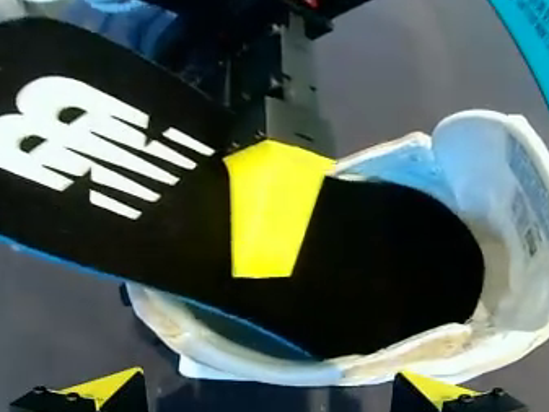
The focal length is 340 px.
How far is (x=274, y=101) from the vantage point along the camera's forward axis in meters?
0.090

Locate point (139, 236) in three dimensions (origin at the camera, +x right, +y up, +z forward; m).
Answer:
(-0.033, -0.007, 0.080)

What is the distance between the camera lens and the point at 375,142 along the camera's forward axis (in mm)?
268

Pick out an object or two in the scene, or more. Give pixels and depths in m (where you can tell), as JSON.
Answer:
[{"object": "sneaker", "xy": [525, 201]}, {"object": "insole", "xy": [85, 160], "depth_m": 0.072}]

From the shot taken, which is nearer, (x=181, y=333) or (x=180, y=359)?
(x=181, y=333)

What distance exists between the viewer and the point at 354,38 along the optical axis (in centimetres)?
33.1

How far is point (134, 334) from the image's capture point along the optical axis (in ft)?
0.650

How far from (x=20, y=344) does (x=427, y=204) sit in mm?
279

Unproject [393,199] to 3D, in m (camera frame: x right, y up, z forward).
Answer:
(0.050, 0.004, 0.140)

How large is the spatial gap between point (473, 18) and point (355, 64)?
0.859 ft

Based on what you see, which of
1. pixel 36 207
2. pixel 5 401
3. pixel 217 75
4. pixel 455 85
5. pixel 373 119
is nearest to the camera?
pixel 36 207

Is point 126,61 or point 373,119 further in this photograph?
point 373,119

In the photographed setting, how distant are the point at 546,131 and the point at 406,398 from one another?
0.376 meters

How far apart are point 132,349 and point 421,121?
0.961 feet

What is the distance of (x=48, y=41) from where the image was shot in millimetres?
66

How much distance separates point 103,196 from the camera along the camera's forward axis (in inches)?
2.95

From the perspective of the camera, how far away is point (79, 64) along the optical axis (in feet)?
0.234

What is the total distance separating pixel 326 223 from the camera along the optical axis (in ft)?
0.399
